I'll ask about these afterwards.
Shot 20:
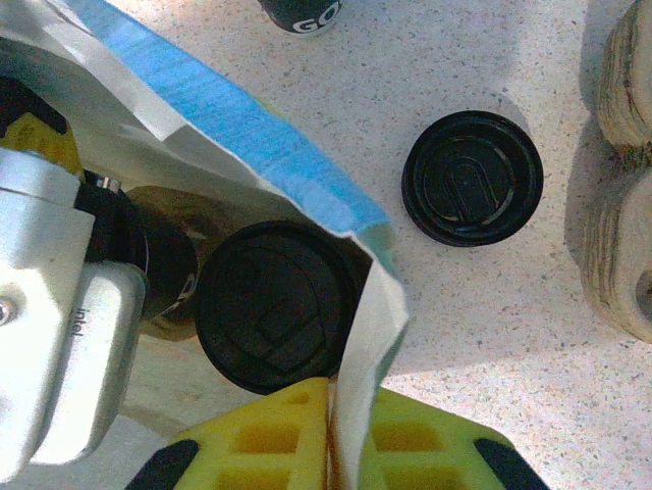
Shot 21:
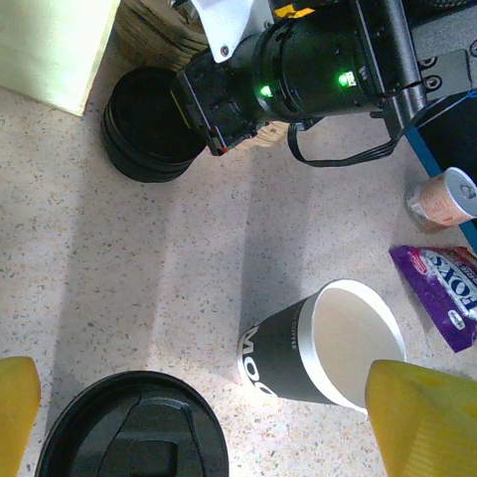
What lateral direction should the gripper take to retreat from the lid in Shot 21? Right.
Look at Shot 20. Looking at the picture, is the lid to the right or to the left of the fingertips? Right.
